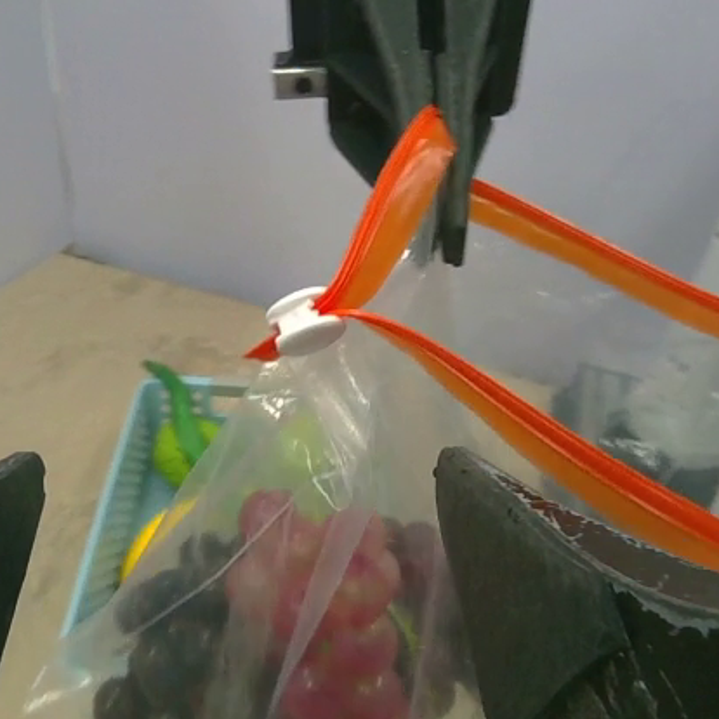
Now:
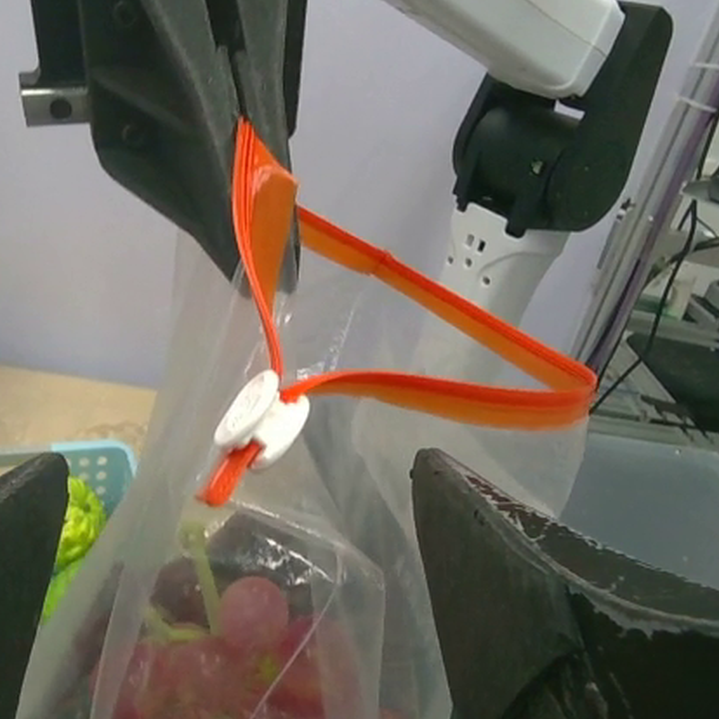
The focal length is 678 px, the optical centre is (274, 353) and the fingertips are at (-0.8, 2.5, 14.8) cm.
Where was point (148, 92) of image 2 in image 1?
[366, 79]
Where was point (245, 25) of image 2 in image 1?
[450, 28]
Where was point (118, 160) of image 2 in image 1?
[344, 132]
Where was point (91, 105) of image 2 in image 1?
[328, 83]
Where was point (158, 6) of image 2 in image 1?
[375, 13]
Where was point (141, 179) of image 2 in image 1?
[358, 150]
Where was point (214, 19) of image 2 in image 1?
[423, 25]
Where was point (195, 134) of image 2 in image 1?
[393, 119]
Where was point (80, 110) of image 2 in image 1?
[320, 86]
